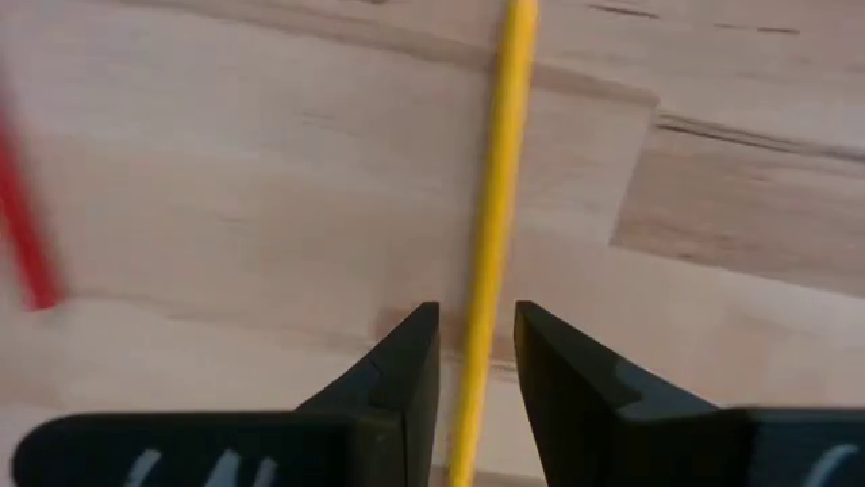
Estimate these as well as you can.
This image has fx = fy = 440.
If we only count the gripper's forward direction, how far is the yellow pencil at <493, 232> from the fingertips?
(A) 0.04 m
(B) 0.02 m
(B) 0.02 m
